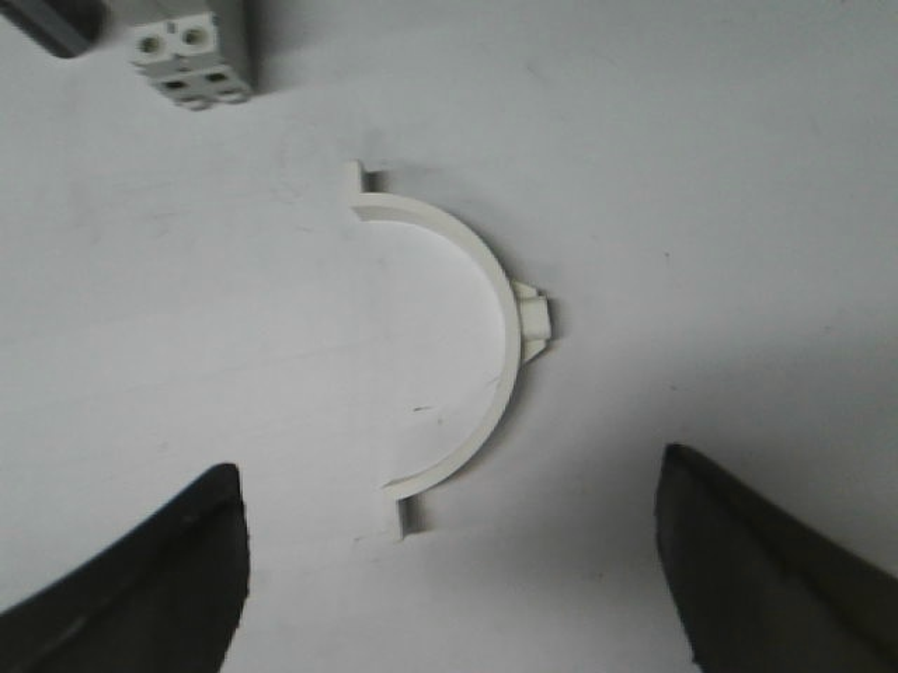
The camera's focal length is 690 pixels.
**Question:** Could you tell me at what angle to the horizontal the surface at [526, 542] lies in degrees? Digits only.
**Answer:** 0

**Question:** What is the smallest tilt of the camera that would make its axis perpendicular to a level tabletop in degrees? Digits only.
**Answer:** 9

